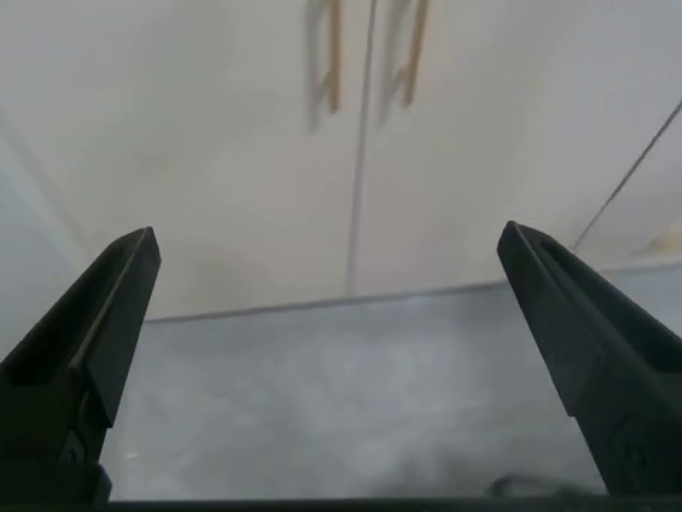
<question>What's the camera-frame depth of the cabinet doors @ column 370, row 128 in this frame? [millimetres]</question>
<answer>576mm</answer>
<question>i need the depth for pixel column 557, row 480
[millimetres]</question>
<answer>853mm</answer>
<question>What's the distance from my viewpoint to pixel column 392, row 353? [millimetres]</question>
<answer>952mm</answer>
